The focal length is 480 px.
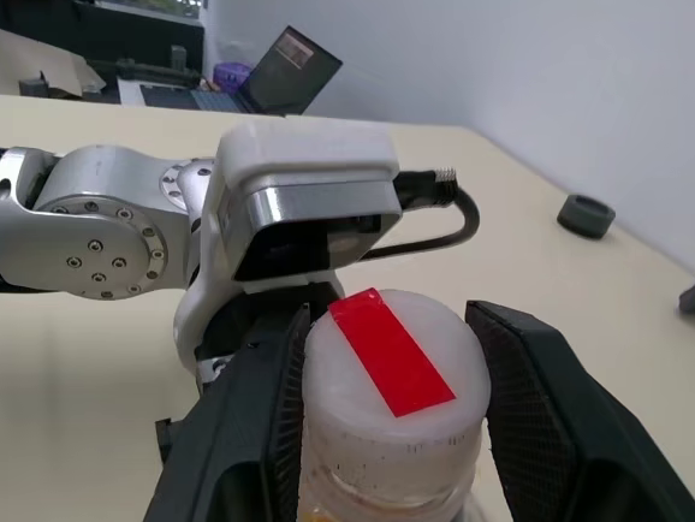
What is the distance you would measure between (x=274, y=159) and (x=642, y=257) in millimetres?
632

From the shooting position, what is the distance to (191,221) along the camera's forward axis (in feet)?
0.692

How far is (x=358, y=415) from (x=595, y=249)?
605mm

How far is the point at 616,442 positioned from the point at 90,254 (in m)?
0.208

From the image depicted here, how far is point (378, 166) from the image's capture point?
133mm

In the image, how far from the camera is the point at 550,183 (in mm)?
768

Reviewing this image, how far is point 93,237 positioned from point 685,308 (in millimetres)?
555

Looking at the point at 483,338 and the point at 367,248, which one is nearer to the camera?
the point at 483,338

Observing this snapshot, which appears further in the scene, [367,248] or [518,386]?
[367,248]

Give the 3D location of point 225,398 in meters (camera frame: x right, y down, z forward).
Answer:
(-0.017, 0.020, 0.067)

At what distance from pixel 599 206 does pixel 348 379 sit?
2.138 ft

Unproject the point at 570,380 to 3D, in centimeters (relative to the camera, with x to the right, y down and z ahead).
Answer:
(3.2, 1.7, 6.8)

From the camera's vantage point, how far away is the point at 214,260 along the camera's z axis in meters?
0.160

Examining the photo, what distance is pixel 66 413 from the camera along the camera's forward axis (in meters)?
0.251

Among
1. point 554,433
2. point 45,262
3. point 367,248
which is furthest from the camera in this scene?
point 45,262

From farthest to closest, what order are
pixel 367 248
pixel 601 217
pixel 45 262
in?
1. pixel 601 217
2. pixel 45 262
3. pixel 367 248

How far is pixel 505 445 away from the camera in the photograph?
0.080 m

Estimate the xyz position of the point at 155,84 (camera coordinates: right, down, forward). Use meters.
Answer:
(-0.456, -0.419, 1.123)

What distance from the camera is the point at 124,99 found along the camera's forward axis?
1007 mm

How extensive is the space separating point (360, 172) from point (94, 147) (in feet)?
0.493

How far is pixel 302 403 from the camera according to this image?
0.277 feet

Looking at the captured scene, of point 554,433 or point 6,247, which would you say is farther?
point 6,247

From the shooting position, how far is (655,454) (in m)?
0.060
